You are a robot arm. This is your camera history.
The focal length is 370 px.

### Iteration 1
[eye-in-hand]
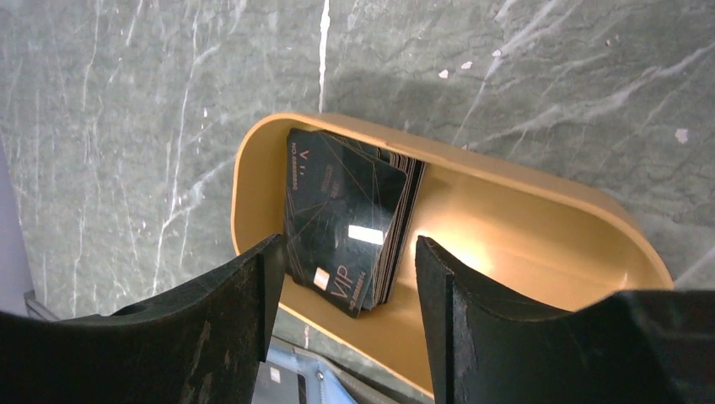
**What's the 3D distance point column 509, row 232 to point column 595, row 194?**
around 4.2 cm

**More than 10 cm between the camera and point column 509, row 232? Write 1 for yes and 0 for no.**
1

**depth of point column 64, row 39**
around 33.5 cm

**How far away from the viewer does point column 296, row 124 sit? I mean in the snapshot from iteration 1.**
around 18.1 cm


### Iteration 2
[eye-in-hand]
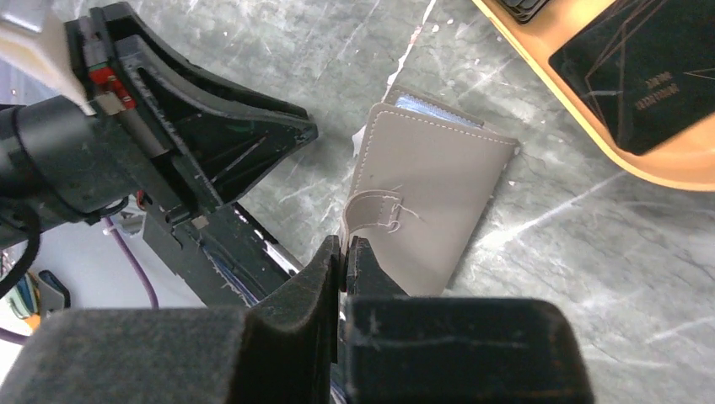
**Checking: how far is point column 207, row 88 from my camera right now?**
around 21.0 cm

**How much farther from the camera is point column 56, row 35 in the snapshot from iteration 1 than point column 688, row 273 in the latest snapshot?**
17.5 cm


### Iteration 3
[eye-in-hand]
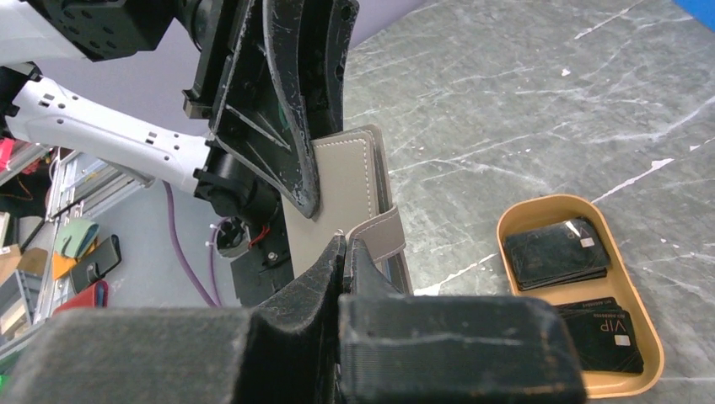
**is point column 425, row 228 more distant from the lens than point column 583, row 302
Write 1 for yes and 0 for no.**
1

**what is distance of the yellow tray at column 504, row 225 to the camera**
around 40.2 cm

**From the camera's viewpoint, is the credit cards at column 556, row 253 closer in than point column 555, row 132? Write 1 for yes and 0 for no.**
1

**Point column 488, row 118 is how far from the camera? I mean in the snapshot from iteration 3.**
around 51.8 cm

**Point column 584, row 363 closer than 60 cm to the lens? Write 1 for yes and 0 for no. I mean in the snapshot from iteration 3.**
1

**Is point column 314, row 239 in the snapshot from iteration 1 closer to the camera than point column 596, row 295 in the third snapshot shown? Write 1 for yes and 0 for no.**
1

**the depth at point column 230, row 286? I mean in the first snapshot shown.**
around 9.5 cm

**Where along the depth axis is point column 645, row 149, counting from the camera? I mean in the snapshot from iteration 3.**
around 41.3 cm

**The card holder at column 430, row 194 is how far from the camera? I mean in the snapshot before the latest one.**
around 19.6 cm

